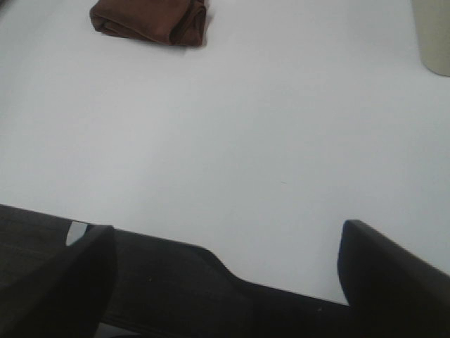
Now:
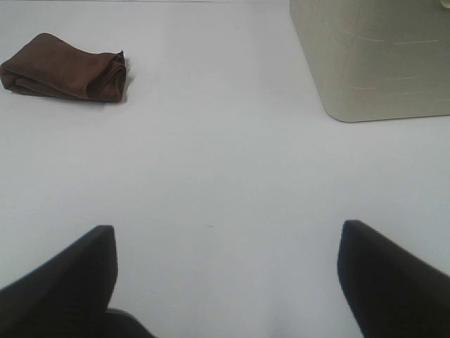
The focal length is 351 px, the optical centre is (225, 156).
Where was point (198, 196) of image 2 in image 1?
[275, 155]
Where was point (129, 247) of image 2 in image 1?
[212, 198]
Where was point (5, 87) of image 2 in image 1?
[95, 29]
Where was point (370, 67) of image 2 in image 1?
out of view
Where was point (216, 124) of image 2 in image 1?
[296, 76]
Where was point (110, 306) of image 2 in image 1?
[197, 247]
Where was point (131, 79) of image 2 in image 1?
[210, 17]
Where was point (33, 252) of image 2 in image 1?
[134, 194]
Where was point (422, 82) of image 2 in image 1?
out of view
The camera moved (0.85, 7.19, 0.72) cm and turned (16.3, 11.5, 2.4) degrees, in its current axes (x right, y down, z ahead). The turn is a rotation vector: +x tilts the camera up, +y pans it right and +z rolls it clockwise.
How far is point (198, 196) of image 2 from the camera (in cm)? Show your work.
In image 1: (275, 155)
Lens distortion: small
Corrected for the turn = (275, 155) rotated by (-16.3, -11.5, -2.4) degrees = (206, 257)
Parallax in y = 257 - 196 = 61 px
Pixels from centre = 257 - 156 = 101 px
Depth = (focal length × move down - pixels from centre × move ahead) / parallax = (351 × 7.19 - 101 × 0.72) / 61 = (2523.69 - 72.72) / 61 = 2450.97 / 61 = 40.2 cm
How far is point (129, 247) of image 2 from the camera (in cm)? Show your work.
In image 1: (212, 198)
Lens distortion: small
Corrected for the turn = (212, 198) rotated by (-16.3, -11.5, -2.4) degrees = (140, 311)
Parallax in y = 311 - 247 = 64 px
Pixels from centre = 311 - 156 = 155 px
Depth = (focal length × move down - pixels from centre × move ahead) / parallax = (351 × 7.19 - 155 × 0.72) / 64 = (2523.69 - 111.6) / 64 = 2412.09 / 64 = 37.7 cm
